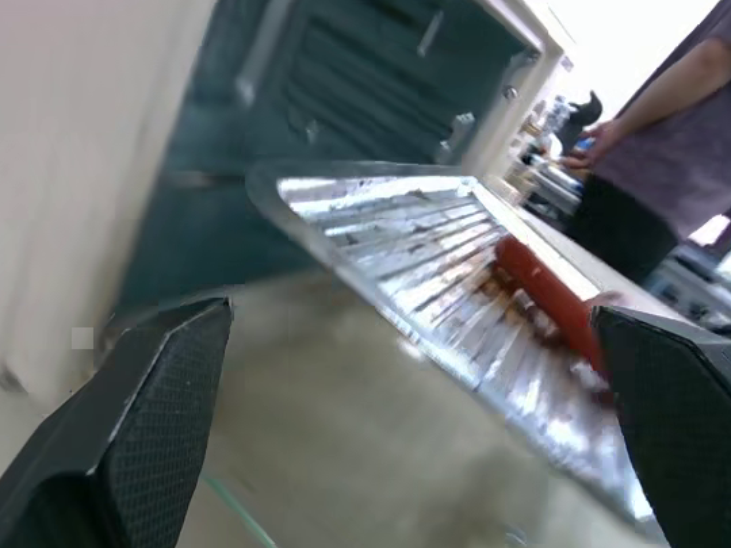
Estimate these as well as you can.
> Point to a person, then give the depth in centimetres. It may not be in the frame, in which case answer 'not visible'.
(700, 122), 96.5 centimetres
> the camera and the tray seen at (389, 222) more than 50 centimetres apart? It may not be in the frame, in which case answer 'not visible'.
no
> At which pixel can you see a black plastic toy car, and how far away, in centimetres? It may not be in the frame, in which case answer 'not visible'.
not visible
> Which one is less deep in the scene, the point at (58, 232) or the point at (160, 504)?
point at (160, 504)
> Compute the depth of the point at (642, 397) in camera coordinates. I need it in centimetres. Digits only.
8.5
